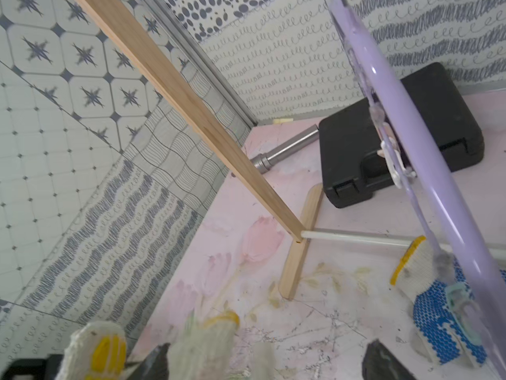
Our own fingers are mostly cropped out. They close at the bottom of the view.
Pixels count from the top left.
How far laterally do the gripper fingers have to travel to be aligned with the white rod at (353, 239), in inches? Right 5.8 in
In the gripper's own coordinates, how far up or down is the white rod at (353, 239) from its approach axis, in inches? Down 6.3 in
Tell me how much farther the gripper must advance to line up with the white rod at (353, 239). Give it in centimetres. Roughly 31.8 cm
